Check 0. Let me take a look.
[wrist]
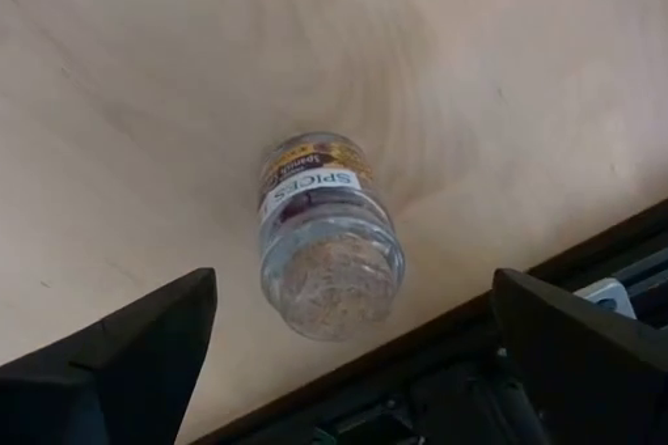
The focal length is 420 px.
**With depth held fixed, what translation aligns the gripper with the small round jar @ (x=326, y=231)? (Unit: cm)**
Left: 0.8cm, then up: 1.5cm

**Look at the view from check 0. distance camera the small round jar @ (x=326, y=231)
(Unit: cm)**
Around 10.2cm

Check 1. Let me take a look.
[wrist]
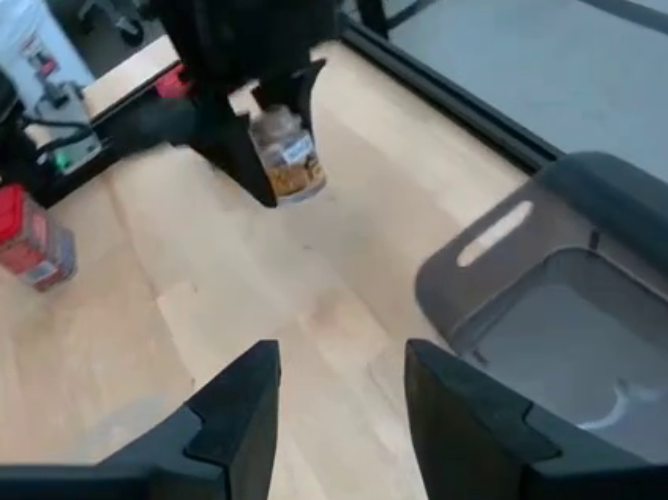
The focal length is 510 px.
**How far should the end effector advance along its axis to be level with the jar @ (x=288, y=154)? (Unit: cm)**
Around 23.9cm

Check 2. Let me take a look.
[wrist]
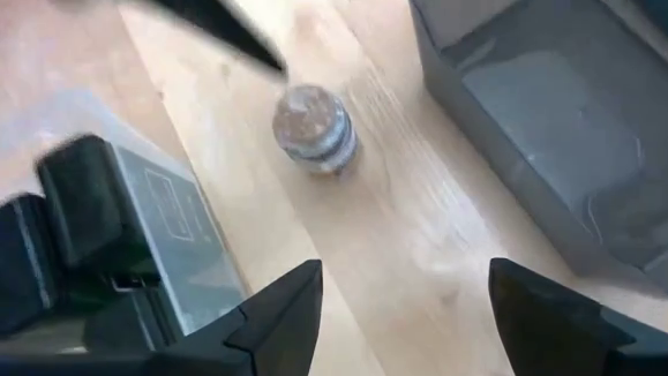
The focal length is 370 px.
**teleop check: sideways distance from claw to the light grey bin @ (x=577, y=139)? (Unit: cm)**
Right: 11.2cm

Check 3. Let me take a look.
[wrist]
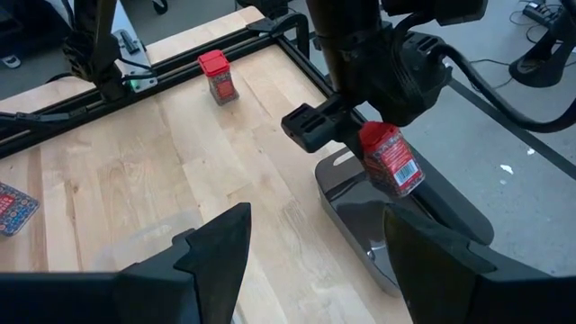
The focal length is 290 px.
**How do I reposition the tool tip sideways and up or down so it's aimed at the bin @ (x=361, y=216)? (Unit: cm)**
Right: 9.7cm, then down: 17.1cm

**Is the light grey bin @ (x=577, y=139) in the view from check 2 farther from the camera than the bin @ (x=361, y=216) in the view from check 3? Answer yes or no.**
No

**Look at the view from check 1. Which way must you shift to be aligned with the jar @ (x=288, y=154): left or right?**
Left

